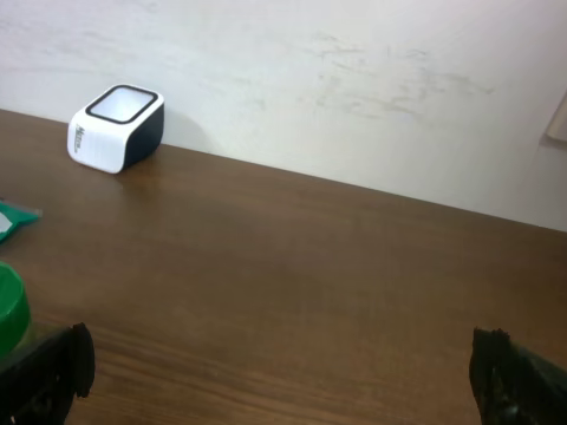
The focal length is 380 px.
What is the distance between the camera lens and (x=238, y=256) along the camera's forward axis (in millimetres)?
408

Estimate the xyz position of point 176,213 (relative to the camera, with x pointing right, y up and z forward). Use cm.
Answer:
(-12.9, -0.1, 45.8)

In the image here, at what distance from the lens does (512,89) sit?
0.552 meters

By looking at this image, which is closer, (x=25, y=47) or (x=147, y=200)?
(x=147, y=200)

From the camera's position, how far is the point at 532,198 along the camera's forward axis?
0.626 metres

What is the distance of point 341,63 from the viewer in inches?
21.75

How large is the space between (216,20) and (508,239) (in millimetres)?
533

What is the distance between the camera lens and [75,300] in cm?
31.1

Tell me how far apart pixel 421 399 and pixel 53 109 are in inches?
26.19

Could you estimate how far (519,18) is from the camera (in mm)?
510

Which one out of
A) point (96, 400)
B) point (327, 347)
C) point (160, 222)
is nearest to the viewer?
point (96, 400)

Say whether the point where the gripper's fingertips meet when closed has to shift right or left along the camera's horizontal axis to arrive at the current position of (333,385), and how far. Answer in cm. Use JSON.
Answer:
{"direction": "right", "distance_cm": 4.2}

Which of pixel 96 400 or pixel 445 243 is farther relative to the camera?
pixel 445 243

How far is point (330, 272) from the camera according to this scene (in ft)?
1.369

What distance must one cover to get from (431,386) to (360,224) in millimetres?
245

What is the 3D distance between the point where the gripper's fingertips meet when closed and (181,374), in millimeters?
207

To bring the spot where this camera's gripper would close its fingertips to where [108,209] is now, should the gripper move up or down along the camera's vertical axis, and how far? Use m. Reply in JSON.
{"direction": "up", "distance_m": 0.038}

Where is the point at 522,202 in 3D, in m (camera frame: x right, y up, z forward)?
(0.388, 0.016, 0.630)

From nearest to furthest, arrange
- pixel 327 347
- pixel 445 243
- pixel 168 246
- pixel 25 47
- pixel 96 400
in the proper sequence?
pixel 96 400 < pixel 327 347 < pixel 168 246 < pixel 445 243 < pixel 25 47

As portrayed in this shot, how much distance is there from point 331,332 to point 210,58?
0.429m

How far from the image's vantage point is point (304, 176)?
0.629 metres

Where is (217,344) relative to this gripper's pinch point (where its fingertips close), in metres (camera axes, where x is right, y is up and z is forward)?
(-0.049, -0.070, 0.208)

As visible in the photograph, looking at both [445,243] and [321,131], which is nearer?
[445,243]

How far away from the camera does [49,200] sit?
429 millimetres

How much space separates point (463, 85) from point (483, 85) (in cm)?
2.8

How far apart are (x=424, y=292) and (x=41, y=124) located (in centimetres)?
61.8

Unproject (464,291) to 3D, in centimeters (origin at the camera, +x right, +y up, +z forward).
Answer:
(20.5, -8.9, 43.9)
